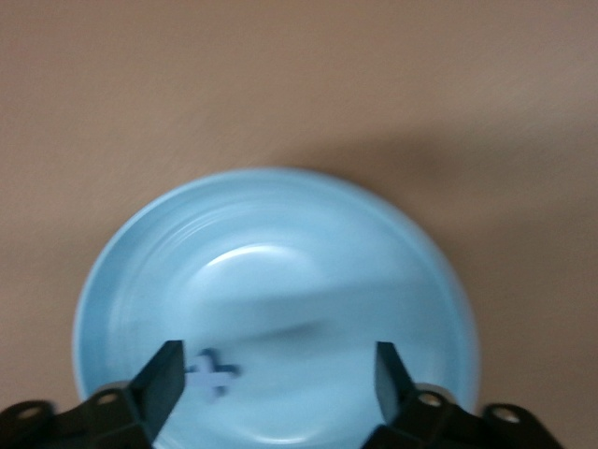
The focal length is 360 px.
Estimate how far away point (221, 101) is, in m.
0.19
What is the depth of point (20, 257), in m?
0.21
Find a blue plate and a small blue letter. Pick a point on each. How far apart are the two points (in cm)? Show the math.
Blue plate: pixel (281, 263), depth ≈ 19.2 cm
Small blue letter: pixel (213, 373), depth ≈ 19.6 cm
Gap in the image plane ≈ 7.1 cm
Depth gap = 19.6 - 19.2 = 0.4 cm
Total distance = √(gap in the image plane² + depth gap²) = √(7.1² + 0.4²) = 7.1 cm
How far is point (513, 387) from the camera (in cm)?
19.9
